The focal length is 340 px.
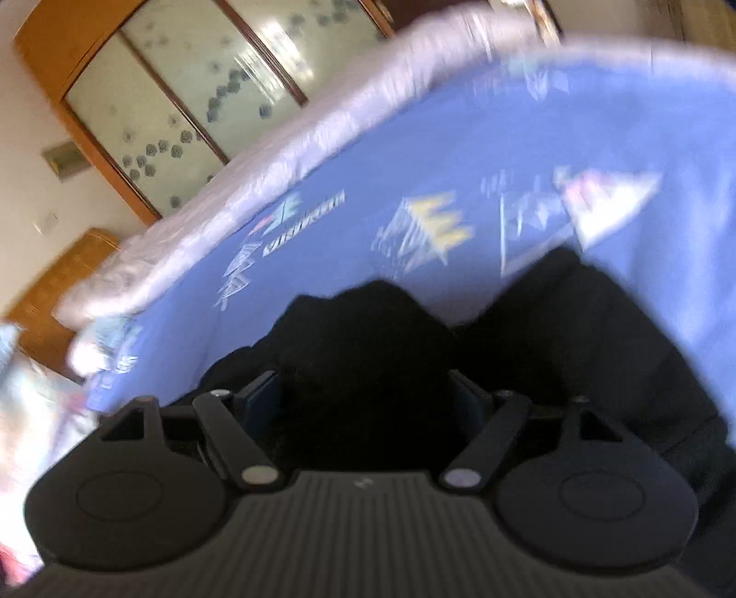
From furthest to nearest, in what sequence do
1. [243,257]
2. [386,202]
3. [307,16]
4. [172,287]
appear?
[307,16] → [172,287] → [243,257] → [386,202]

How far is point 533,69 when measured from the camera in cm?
49.7

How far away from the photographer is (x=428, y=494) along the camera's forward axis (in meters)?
0.052

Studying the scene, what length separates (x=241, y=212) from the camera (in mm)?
892

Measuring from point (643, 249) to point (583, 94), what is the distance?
1.088 feet

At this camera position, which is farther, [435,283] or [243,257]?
[243,257]

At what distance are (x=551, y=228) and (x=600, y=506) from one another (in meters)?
0.248

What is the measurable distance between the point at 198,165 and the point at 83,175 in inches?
35.88

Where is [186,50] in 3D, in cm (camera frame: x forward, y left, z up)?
(151.5, 103.4, 153.6)

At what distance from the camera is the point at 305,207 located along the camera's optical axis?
2.124 ft

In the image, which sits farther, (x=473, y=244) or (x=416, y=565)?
(x=473, y=244)

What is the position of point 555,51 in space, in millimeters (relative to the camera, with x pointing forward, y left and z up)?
(507, -451, 549)

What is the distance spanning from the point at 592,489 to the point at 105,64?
281.2 cm

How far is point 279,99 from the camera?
181.4 cm

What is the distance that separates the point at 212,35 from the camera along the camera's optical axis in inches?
58.18

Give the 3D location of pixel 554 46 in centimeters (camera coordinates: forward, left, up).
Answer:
(53.1, -47.5, 59.2)

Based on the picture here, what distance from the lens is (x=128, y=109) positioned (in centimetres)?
172.2

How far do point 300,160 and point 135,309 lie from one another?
817mm

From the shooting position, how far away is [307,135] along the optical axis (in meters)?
0.809

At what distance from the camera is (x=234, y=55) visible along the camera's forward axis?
1590 mm

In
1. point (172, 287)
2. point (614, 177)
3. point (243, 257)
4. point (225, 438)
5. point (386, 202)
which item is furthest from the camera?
point (172, 287)

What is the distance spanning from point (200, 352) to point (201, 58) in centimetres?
201.9

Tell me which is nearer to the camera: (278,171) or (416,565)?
(416,565)
